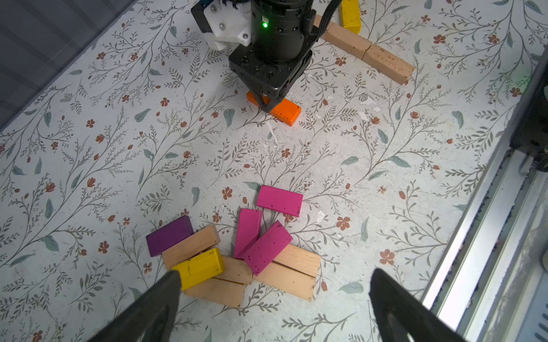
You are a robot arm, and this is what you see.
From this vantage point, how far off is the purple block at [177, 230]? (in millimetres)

264 mm

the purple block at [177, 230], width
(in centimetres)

2.8 cm

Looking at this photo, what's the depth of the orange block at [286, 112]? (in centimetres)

29.4 cm

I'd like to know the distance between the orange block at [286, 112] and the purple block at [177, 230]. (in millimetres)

223 mm

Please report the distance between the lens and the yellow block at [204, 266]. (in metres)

0.233 m

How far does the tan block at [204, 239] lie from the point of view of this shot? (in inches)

10.1 in

